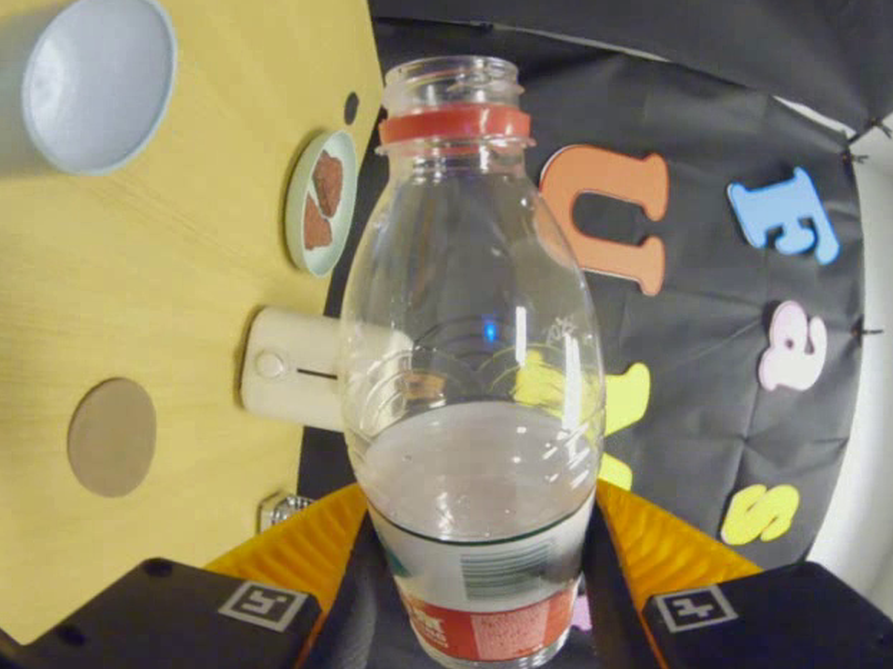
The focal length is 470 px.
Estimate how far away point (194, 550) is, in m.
0.360
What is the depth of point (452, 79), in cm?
9.2
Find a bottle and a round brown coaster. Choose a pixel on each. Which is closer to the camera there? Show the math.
Bottle: pixel (470, 366), depth ≈ 9.2 cm
Round brown coaster: pixel (112, 437), depth ≈ 26.2 cm
Compare the depths: 9.2 < 26.2
Closer to the camera: bottle
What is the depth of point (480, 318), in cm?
9.2
